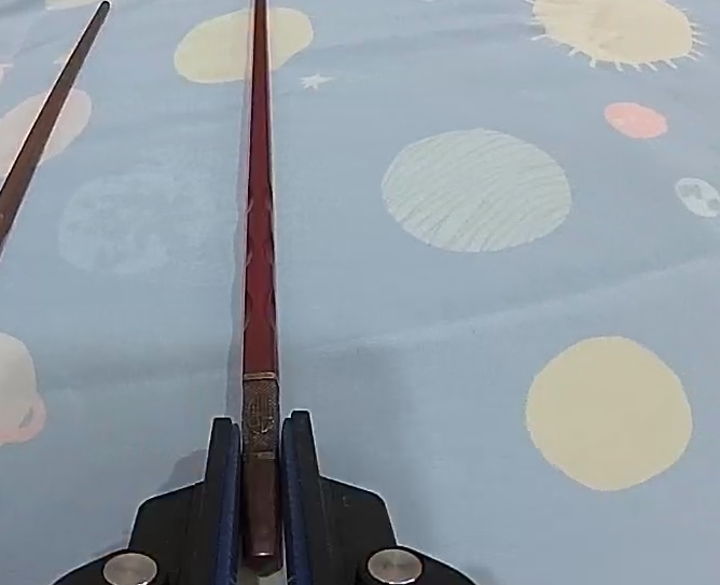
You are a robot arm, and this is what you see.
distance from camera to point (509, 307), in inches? 5.8
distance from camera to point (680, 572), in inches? 4.2
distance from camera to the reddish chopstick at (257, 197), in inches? 6.8
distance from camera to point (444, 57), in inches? 8.3
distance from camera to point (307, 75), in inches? 8.3
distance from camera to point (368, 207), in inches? 6.7
